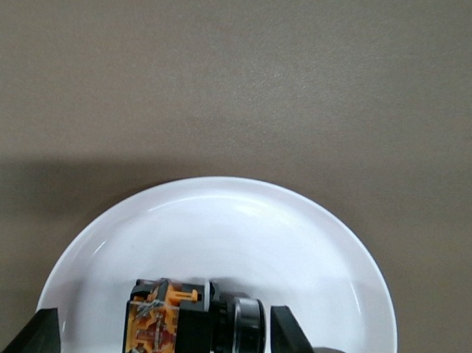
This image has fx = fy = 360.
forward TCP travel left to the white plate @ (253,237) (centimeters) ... 2.5
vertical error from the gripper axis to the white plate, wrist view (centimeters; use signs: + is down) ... -2.9
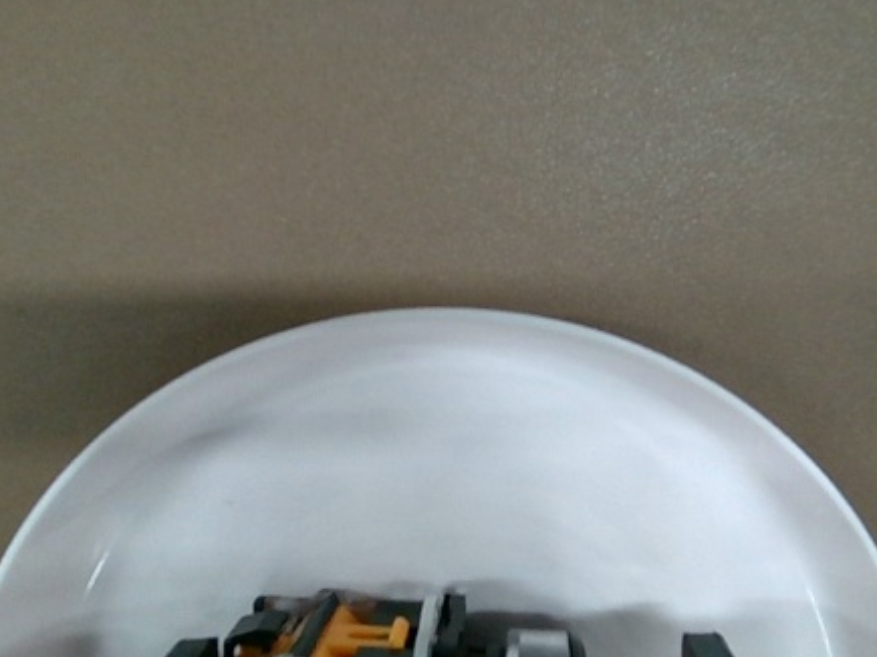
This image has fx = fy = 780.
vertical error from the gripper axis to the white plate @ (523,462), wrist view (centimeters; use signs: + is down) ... -4.2
